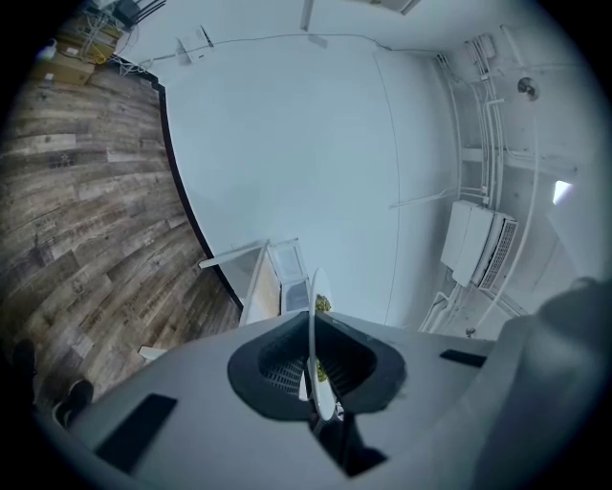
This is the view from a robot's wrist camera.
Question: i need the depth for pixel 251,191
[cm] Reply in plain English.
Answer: I'd say 114 centimeters.

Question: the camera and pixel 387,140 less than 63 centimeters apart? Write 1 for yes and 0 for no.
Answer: 0

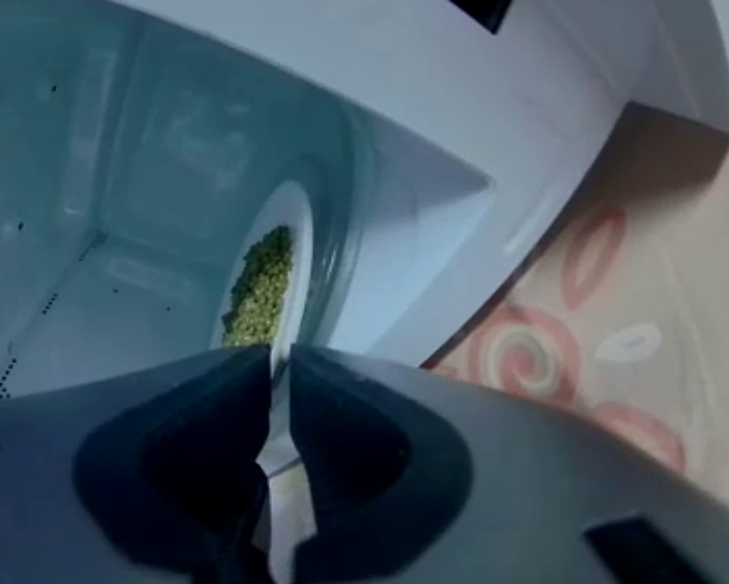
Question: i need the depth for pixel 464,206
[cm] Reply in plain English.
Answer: I'd say 8 centimeters.

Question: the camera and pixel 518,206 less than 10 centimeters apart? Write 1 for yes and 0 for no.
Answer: 1

